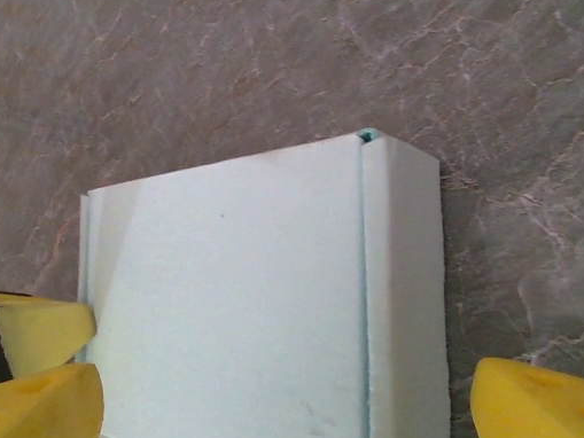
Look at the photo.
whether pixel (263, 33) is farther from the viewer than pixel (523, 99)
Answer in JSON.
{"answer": true}

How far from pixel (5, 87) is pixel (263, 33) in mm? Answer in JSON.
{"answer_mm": 321}

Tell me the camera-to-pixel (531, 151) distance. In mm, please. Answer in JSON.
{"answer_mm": 126}

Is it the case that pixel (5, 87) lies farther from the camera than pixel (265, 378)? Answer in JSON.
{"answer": true}

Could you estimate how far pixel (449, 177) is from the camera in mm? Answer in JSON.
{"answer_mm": 140}

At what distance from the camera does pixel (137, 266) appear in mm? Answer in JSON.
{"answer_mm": 175}

